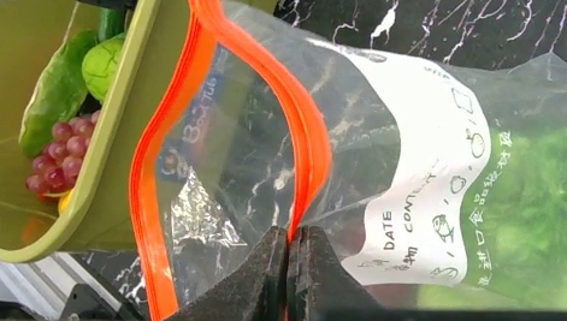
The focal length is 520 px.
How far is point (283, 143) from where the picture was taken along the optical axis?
0.643 ft

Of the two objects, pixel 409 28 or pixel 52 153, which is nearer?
pixel 409 28

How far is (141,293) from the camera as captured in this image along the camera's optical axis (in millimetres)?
537

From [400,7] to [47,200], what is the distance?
0.39m

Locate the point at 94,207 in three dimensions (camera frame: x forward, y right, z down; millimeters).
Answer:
(364, -128, 32)

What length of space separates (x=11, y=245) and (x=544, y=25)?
16.75 inches

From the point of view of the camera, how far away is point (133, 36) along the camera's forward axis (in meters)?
0.35

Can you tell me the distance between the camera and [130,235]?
1.336 feet

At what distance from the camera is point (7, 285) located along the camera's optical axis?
26.40 inches

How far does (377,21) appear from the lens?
1.464ft

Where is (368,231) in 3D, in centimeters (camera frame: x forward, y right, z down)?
(16.3, 2.7, 2.2)

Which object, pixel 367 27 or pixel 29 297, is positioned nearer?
pixel 367 27

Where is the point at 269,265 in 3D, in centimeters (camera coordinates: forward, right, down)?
(11.3, -0.3, 2.3)

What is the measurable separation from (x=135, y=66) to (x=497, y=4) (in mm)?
269

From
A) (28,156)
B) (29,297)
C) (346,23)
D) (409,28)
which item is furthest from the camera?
(29,297)

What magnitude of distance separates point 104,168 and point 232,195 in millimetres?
185

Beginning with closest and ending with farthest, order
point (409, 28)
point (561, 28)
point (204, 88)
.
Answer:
point (204, 88) → point (561, 28) → point (409, 28)

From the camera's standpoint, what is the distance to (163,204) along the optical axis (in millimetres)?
212

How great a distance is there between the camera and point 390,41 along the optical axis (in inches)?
17.12

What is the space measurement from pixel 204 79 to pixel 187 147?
0.03 metres

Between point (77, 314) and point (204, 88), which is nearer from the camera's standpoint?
point (204, 88)

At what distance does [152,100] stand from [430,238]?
25.8cm

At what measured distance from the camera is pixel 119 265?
562mm
